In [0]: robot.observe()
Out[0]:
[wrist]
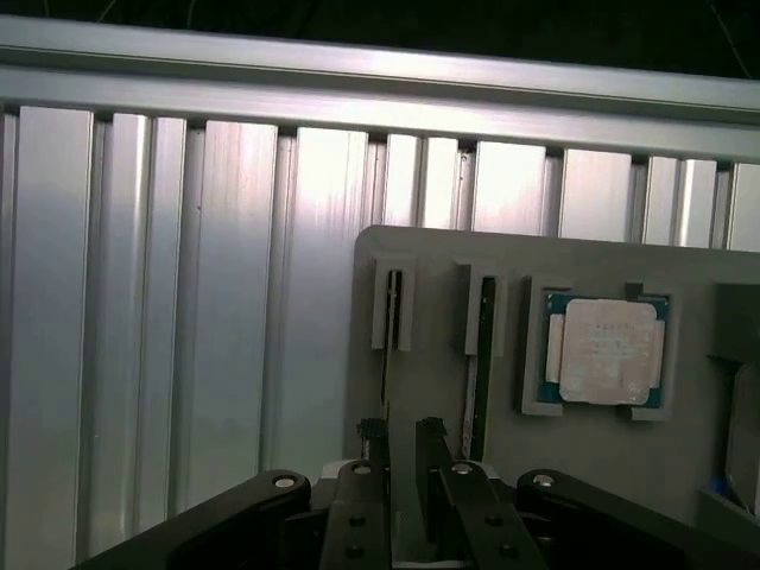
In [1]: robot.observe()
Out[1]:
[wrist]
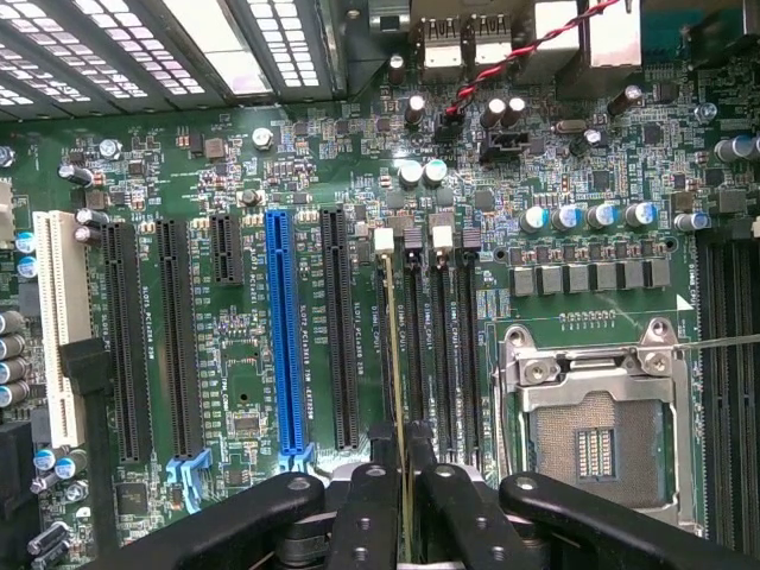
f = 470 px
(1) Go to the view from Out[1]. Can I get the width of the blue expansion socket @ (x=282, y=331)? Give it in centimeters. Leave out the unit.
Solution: 1.1
